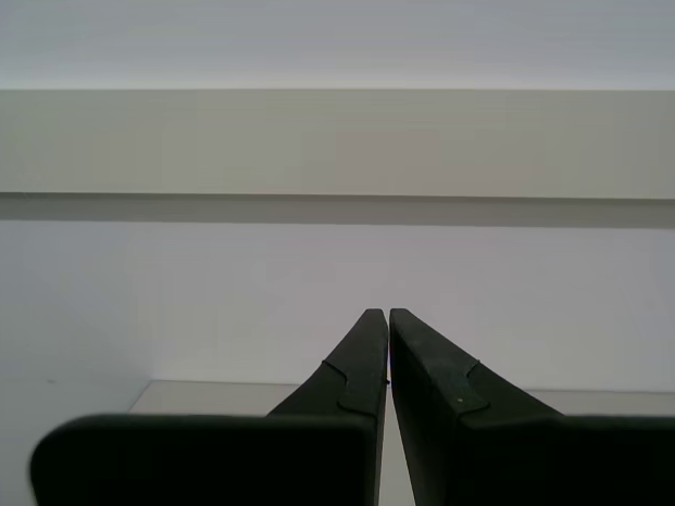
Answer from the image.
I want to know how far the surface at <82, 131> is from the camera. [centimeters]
About 48.8 cm.
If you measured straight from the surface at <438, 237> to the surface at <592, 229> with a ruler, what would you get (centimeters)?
I get 21.0 cm.
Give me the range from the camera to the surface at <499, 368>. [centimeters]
About 63.6 cm.
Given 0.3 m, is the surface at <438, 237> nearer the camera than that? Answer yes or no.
no
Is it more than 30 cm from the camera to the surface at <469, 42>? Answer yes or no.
yes
